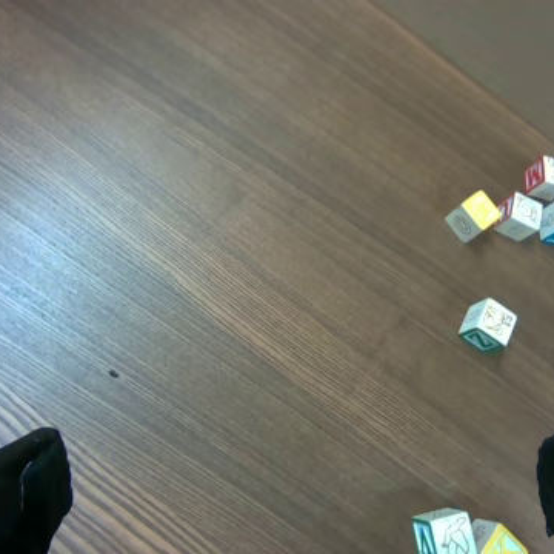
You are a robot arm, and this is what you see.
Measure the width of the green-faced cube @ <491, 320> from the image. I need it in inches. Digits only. 1.5
